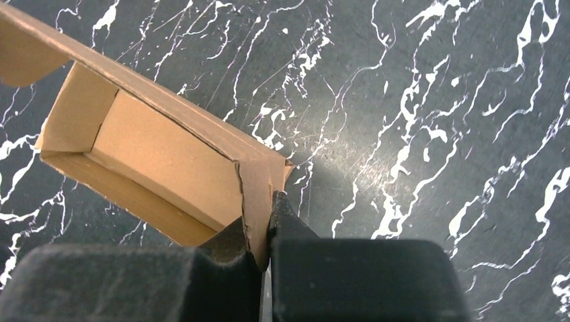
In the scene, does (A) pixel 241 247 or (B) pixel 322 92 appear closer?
(A) pixel 241 247

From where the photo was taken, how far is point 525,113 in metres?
0.247

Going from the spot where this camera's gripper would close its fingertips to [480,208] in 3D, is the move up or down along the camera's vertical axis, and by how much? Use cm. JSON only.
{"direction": "down", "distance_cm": 2.2}

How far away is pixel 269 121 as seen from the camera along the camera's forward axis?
0.862 ft

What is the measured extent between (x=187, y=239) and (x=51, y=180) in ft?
0.526

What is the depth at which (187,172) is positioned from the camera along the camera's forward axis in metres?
0.258

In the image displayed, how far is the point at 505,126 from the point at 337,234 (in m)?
0.173

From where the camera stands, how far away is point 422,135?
0.254 metres

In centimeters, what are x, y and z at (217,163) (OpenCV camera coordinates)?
(-6.0, -0.1, 25.5)

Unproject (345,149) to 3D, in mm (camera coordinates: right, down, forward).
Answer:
(53, -13, 258)

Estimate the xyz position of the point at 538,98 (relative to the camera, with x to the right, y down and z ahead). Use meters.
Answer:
(0.216, -0.056, 0.246)

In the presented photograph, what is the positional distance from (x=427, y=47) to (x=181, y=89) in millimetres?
223

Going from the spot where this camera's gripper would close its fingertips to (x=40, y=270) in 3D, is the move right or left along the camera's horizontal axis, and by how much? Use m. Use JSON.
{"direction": "left", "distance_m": 0.019}

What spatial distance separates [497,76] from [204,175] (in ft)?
0.881

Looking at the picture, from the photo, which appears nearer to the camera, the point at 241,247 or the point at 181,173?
the point at 241,247

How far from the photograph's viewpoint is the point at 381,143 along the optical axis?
256mm

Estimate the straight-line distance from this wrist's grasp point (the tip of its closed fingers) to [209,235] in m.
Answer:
0.124

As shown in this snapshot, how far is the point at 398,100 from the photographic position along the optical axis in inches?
10.02

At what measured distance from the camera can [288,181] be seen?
0.262 meters

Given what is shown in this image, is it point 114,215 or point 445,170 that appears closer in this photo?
point 445,170

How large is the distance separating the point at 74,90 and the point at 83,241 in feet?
0.475

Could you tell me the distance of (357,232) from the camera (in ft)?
0.848

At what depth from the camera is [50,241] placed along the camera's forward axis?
27.9 cm

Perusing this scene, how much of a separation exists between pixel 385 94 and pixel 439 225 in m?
0.124

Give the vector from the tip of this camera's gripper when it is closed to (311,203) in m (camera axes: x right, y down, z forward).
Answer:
(0.031, 0.018, 0.112)
